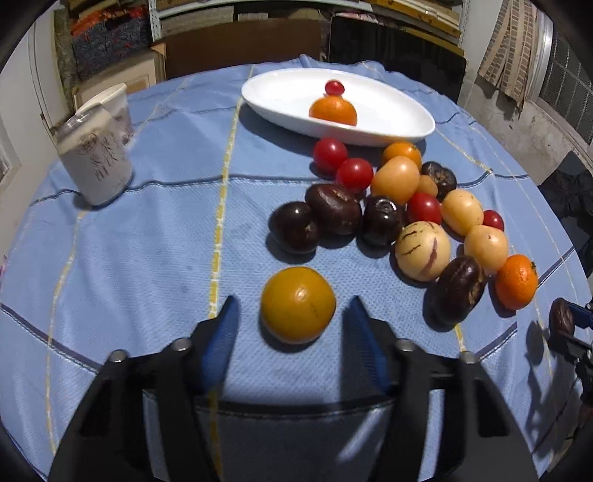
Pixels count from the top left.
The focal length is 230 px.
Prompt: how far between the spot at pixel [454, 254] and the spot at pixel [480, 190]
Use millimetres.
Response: 124

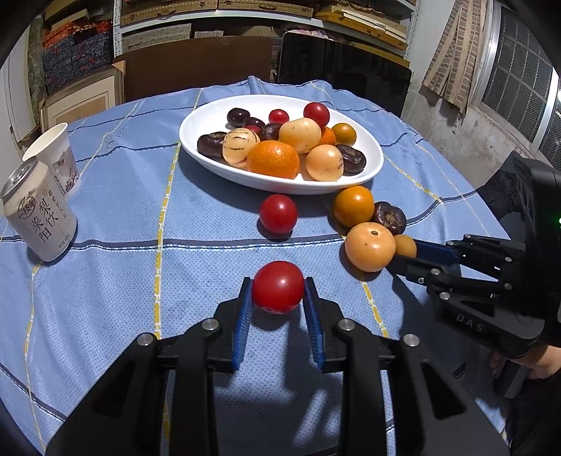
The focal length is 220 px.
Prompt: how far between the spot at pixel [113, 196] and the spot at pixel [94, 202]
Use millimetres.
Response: 26

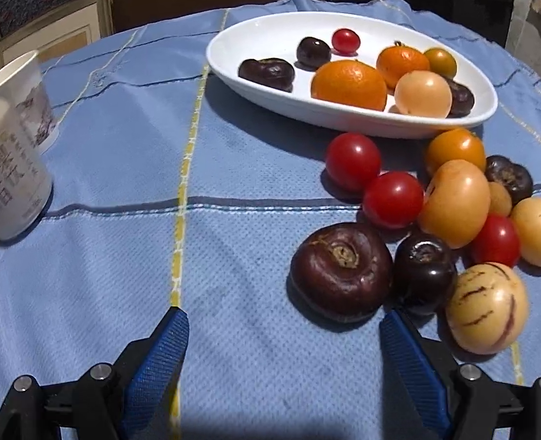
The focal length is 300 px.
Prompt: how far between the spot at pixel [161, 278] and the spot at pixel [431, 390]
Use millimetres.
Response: 120

